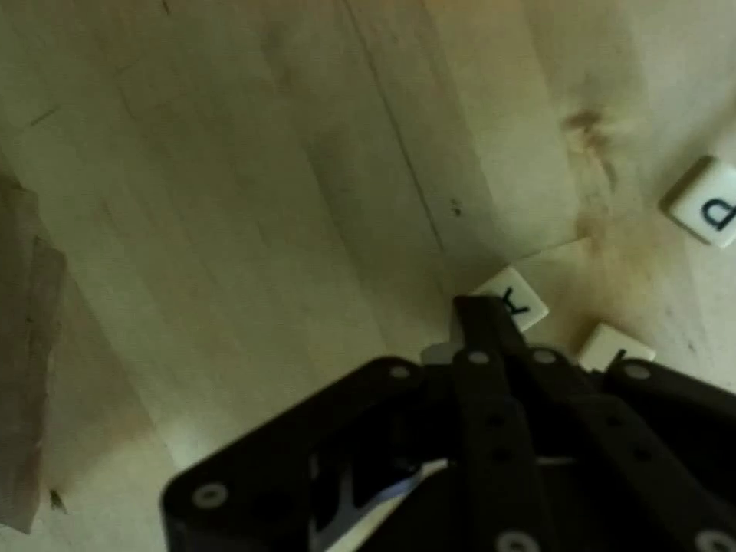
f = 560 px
Between the point at <101, 136> and the pale block letter near <527, 302>, the distance is 0.140 m.
In this image, the depth of the pale block letter near <527, 302> is roughly 0.167 m.
In camera coordinates, the point at <29, 35> has a depth of 0.169 m.
Of the two, the point at <524, 102> and the point at <196, 513>, the farther is the point at <524, 102>.
